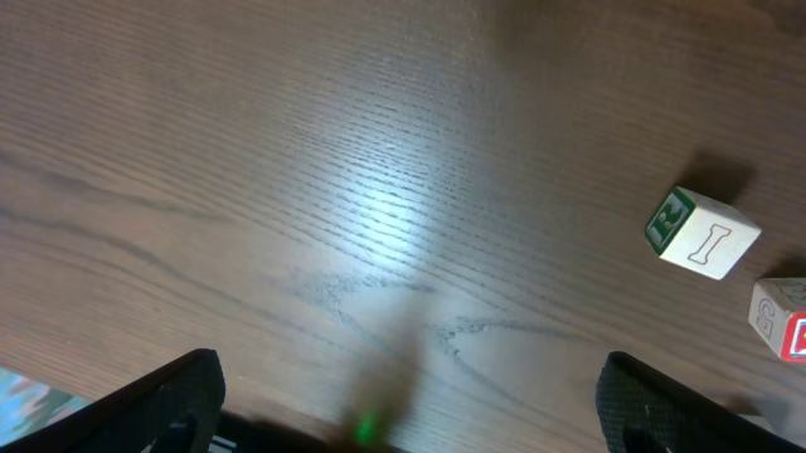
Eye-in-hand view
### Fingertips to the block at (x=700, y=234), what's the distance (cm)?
Approximately 16.5 centimetres

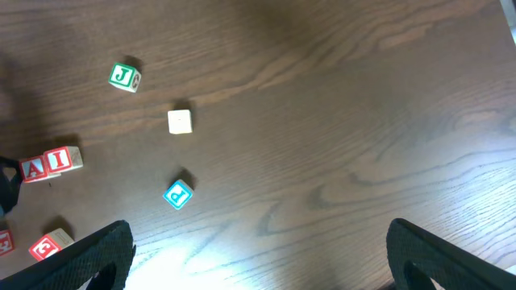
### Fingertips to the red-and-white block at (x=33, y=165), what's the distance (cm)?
Approximately 38.3 centimetres

